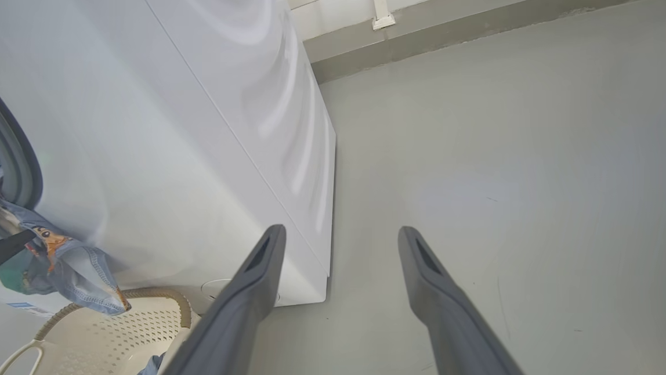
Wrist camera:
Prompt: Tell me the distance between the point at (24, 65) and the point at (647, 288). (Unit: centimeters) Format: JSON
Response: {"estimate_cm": 56.0}

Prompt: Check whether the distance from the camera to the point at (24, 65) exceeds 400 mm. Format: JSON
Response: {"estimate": false}

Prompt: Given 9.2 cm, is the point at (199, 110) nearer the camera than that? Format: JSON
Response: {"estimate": false}

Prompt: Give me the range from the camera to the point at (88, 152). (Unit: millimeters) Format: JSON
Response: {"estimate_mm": 203}

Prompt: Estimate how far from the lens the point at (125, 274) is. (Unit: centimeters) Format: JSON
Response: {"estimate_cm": 35.6}

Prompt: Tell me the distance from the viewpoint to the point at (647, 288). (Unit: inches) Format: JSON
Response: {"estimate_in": 11.2}

